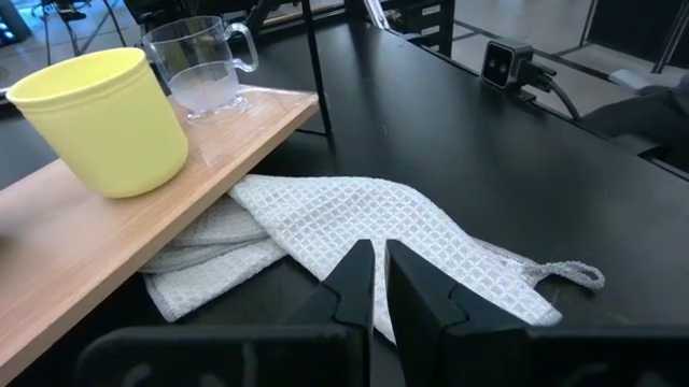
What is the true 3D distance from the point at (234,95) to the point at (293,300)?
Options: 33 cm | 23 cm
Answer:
23 cm
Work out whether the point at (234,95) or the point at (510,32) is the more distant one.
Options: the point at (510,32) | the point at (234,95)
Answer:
the point at (510,32)
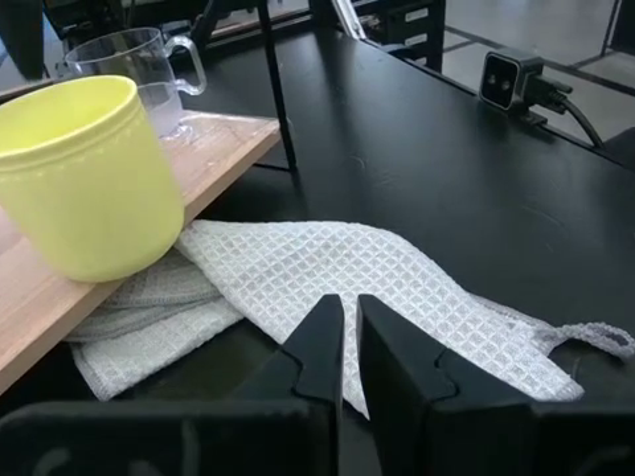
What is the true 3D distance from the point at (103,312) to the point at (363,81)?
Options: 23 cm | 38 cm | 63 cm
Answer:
38 cm
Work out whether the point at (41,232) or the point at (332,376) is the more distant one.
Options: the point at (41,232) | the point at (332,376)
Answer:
the point at (41,232)
